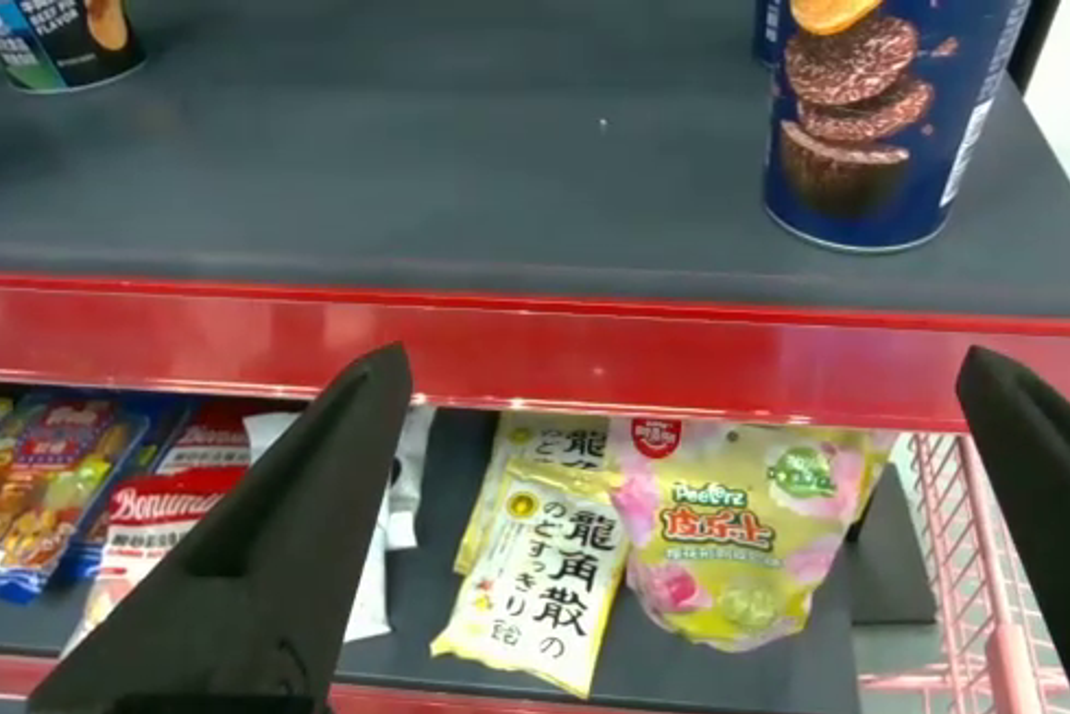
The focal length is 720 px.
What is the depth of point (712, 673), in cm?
56.8
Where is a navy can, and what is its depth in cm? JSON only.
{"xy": [887, 84], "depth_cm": 19.6}
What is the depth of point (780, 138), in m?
0.227
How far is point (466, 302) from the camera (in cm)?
23.3
